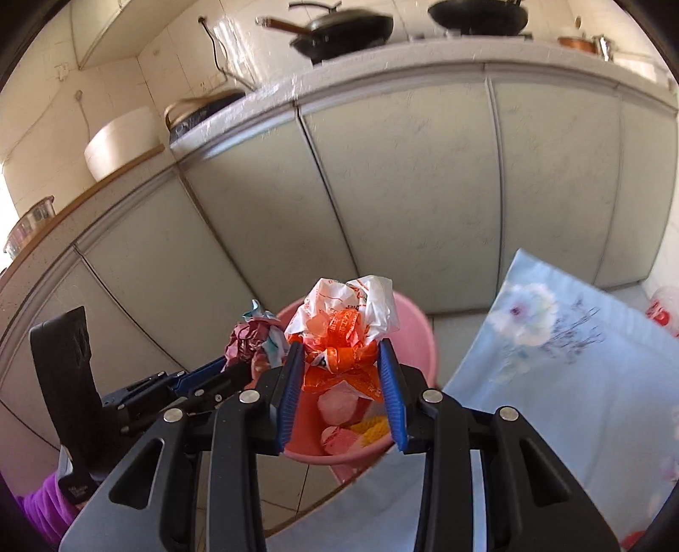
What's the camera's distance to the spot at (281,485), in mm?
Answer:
501 mm or so.
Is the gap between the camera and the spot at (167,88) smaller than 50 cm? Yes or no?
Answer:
No.
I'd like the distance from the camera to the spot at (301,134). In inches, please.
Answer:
19.7 in.
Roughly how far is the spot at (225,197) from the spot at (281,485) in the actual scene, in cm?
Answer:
Estimated: 77.9 cm.
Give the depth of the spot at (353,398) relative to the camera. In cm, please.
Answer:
About 38.1 cm.
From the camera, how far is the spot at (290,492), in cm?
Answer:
About 48.3 cm.
